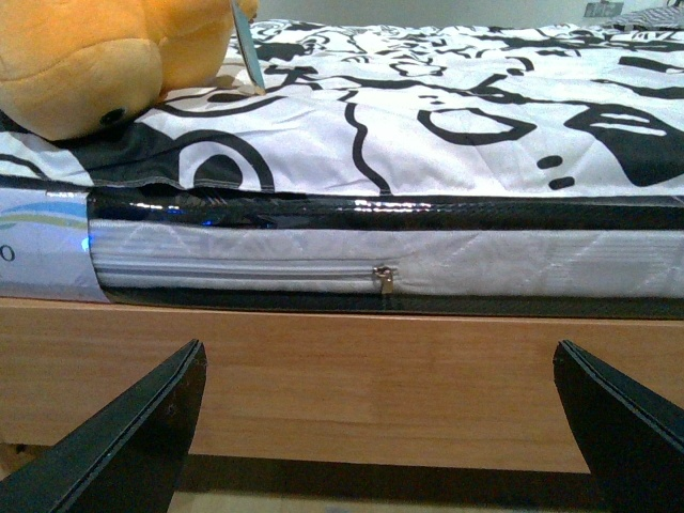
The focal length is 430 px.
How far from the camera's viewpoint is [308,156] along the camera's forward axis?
0.271 m

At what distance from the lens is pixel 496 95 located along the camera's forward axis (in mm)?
367

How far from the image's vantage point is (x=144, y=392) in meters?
0.078

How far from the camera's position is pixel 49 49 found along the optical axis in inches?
9.37

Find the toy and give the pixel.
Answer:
(102, 55)

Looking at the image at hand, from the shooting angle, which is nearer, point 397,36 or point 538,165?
point 538,165

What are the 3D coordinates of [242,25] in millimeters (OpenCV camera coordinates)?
(-79, -186, 332)

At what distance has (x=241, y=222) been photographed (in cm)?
26.3

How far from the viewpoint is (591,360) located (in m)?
0.089

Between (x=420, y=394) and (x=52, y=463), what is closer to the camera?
(x=52, y=463)

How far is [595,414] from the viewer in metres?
0.084

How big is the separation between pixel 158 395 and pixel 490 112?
0.308 m

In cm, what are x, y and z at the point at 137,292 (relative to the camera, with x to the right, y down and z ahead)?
(-14.0, 2.1, 28.9)

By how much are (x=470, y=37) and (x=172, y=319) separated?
1023 mm

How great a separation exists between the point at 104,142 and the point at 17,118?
0.048 m

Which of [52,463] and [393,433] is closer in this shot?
[52,463]

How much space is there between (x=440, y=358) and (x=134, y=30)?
0.302 metres

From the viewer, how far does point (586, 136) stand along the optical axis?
27.5 centimetres
